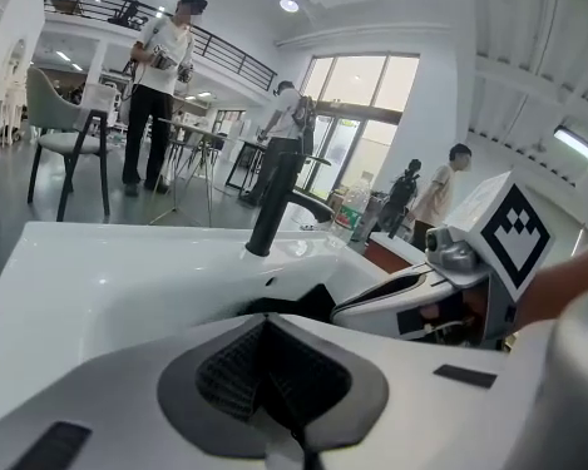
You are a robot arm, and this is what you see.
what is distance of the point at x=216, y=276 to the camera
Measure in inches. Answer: 9.2 inches
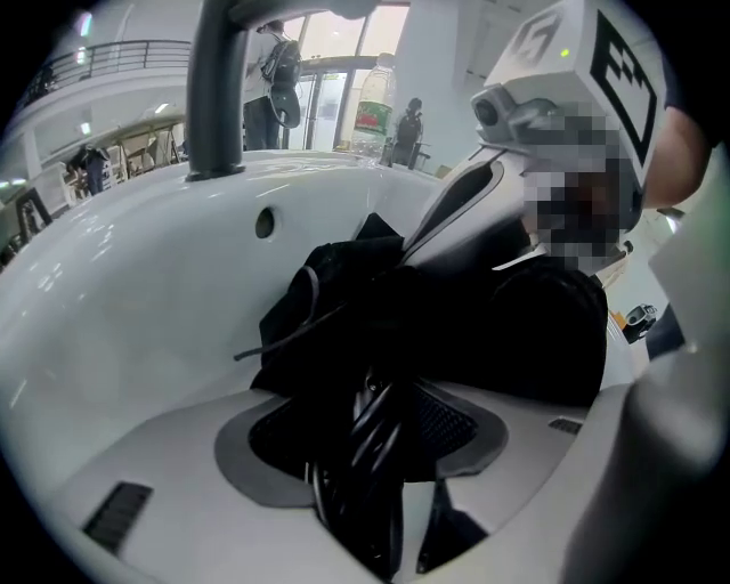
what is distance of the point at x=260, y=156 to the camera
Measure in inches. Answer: 5.7 inches
